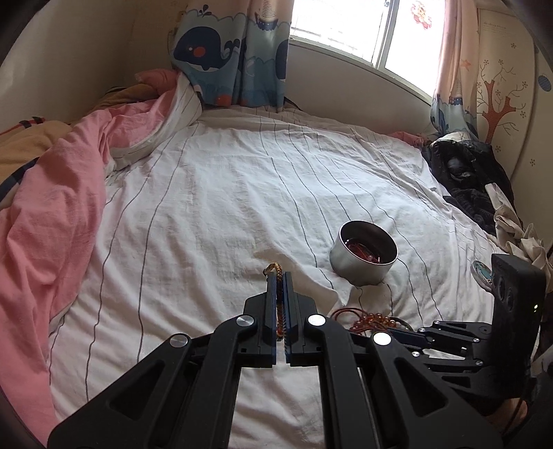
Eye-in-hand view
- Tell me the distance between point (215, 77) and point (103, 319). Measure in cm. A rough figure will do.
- Taking depth into account, point (215, 77) and point (103, 319) are 91 cm apart.
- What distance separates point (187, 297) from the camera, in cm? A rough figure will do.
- Point (187, 297) appears at a camera distance of 20 cm.
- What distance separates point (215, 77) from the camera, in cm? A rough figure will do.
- The z-distance from the camera to point (215, 77) is 70 cm.
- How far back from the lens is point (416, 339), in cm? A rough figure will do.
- The range from the camera to point (416, 339) is 14 cm.
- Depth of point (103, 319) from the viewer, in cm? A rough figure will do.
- Relative to the camera, point (103, 319) sits at a depth of 15 cm.
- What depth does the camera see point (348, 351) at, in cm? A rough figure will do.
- From the lens, point (348, 351) is about 6 cm away.
